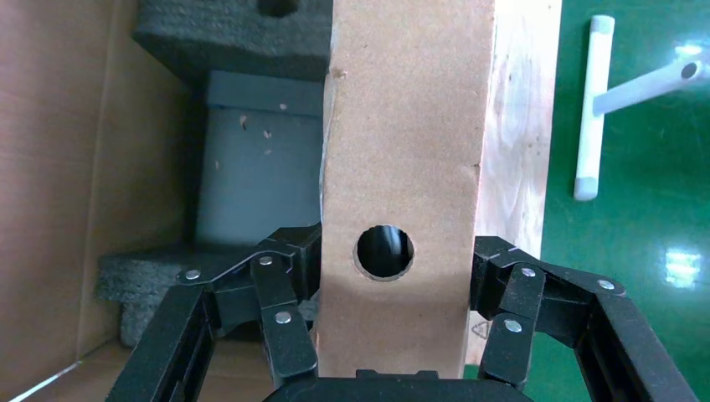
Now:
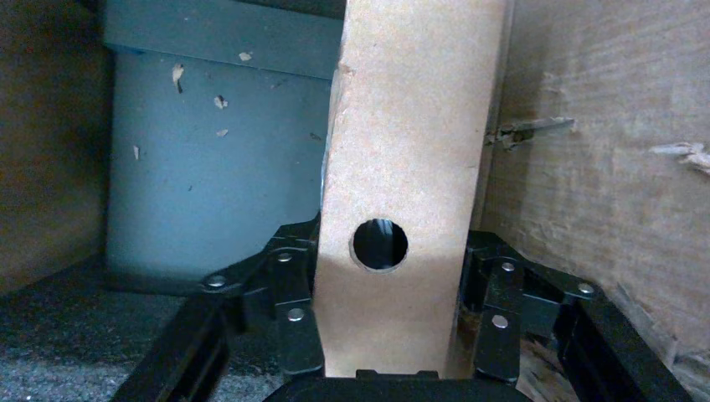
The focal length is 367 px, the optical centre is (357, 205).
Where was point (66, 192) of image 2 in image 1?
[178, 188]
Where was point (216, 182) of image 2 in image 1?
[264, 182]
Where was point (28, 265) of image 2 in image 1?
[158, 228]
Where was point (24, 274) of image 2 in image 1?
[156, 233]
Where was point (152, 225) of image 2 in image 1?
[224, 210]
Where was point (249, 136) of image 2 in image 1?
[284, 153]
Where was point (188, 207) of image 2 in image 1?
[247, 198]
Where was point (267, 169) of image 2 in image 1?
[295, 173]
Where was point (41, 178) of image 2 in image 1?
[168, 178]
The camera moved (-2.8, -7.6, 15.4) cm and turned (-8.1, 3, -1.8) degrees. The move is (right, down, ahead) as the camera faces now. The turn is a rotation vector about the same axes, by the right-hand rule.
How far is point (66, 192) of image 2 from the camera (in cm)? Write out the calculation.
In image 1: (178, 188)
Lens distortion: small
Without the rotation = (178, 188) rotated by (8.1, -3, 1.8) degrees = (151, 128)
Parallax in x = 151 - 66 = 85 px
Pixels from centre = 151 - 357 = -206 px
Depth = (focal length × move right - pixels from centre × move ahead) / parallax = (367 × (-2.8) - (-206) × 15.4) / 85 = (-1027.6 - (-3172.4)) / 85 = 2144.8 / 85 = 25.2 cm
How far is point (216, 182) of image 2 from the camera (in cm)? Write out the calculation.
In image 1: (264, 182)
Lens distortion: small
Without the rotation = (264, 182) rotated by (8.1, -3, 1.8) degrees = (243, 125)
Parallax in y = 125 - 182 = -57 px
Pixels from centre = 125 - 205 = -80 px
Depth = (focal length × move down - pixels from centre × move ahead) / parallax = (367 × (-7.6) - (-80) × 15.4) / (-57) = (-2789.2 - (-1232)) / (-57) = -1557.2 / (-57) = 27.3 cm
